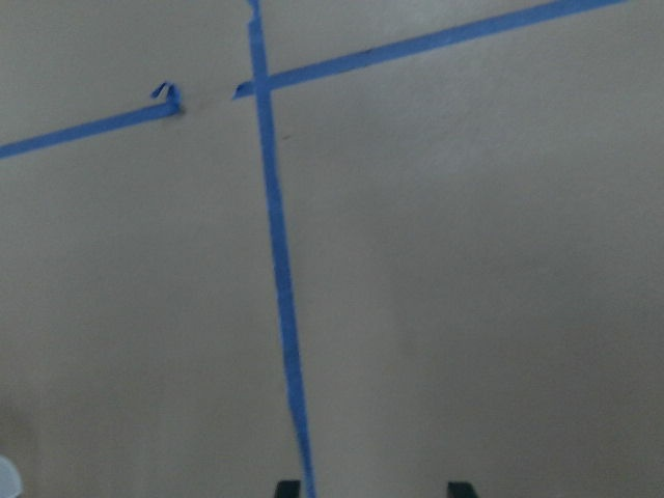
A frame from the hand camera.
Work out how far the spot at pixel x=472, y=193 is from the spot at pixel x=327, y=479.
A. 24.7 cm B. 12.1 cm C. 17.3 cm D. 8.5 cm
C. 17.3 cm
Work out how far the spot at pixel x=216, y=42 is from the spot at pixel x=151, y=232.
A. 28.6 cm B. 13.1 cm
B. 13.1 cm
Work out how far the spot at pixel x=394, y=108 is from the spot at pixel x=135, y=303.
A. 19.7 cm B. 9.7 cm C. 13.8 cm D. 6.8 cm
A. 19.7 cm
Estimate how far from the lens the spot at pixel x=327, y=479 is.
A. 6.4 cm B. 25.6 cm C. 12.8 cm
B. 25.6 cm
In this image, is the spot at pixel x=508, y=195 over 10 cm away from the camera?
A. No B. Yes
B. Yes
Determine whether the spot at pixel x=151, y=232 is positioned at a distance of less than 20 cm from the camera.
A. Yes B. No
B. No
